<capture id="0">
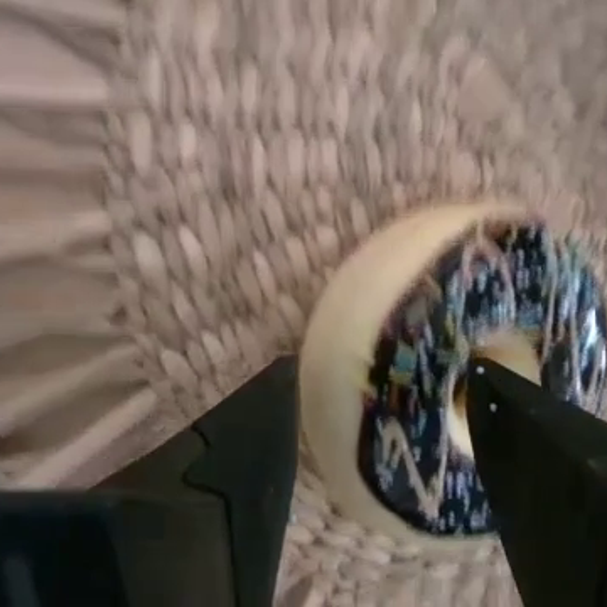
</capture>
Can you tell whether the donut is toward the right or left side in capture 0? Right
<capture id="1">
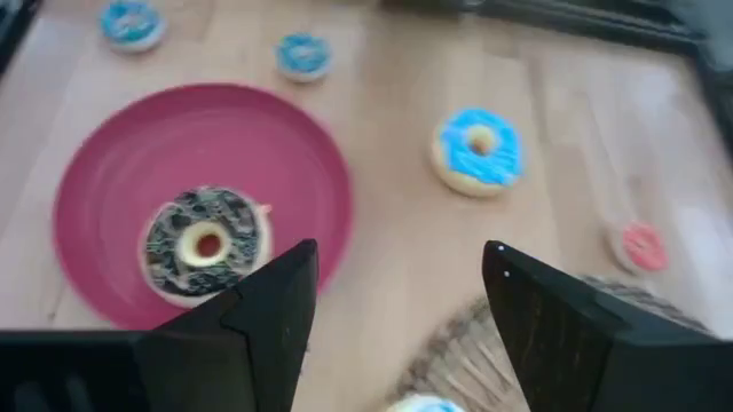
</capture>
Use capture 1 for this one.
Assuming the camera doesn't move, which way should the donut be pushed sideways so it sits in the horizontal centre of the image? Right
